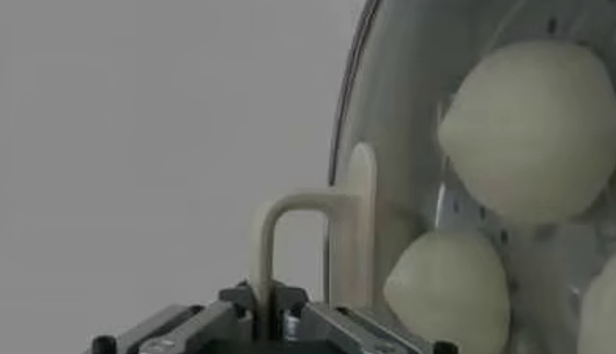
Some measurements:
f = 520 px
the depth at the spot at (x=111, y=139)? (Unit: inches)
19.4
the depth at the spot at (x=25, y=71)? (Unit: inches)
18.7
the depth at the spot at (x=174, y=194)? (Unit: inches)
19.9
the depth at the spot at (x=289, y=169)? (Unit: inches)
20.6
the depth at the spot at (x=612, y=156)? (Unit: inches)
8.7
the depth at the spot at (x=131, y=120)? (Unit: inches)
19.5
